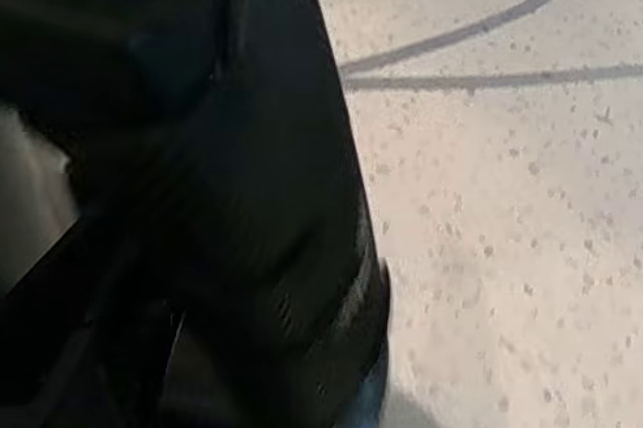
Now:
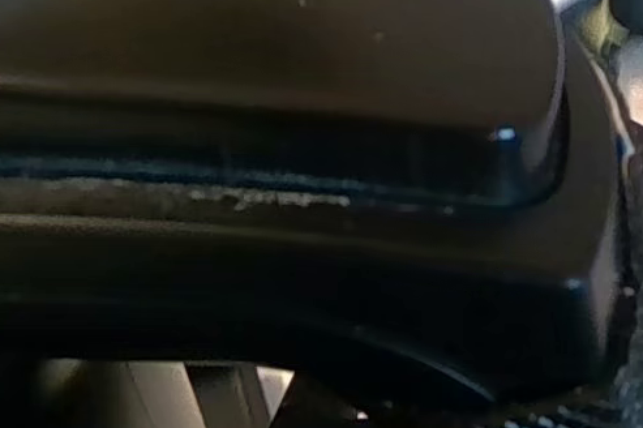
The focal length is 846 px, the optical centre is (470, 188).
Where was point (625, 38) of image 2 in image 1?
out of view
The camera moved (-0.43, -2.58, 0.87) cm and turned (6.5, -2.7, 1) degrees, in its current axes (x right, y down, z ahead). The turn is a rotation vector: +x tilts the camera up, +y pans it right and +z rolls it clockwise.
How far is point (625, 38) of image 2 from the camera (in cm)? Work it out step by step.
Same point in image 1: out of view, so can't triangulate
Estimated depth ≈ 43.8 cm
